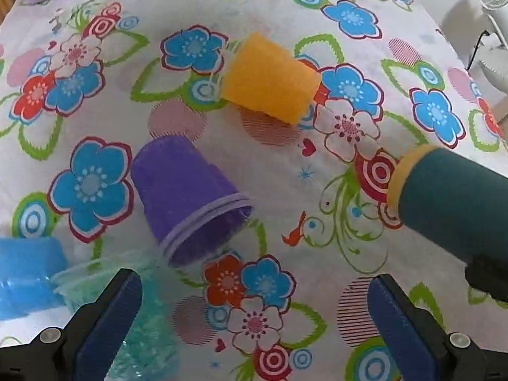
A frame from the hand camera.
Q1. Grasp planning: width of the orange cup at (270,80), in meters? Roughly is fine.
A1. 0.07 meters

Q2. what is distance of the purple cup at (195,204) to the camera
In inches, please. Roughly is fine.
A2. 7 inches

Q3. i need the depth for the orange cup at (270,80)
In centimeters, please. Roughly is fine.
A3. 23 centimeters

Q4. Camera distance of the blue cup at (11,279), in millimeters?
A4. 147 millimeters

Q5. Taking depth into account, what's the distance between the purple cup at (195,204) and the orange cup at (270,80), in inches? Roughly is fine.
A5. 5 inches

